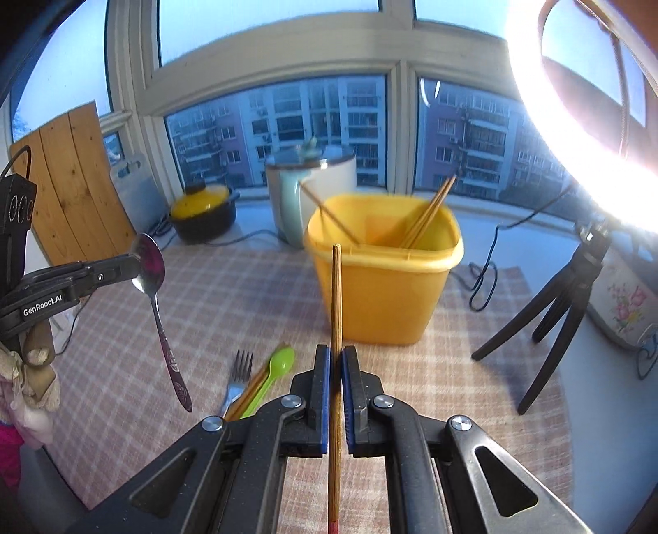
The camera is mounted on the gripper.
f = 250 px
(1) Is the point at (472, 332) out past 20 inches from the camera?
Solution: no
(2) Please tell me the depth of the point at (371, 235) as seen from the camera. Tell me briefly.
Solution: 11.8 inches or so.
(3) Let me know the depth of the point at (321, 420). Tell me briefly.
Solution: Looks like 2.9 inches.
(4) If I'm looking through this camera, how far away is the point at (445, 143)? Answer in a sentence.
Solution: The point at (445, 143) sits about 18.5 inches away.
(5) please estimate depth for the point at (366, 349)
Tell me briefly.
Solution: 11.4 inches.
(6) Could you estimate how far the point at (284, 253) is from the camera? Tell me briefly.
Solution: Looks like 17.4 inches.
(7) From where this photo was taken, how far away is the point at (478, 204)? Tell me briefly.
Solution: Roughly 20.8 inches.
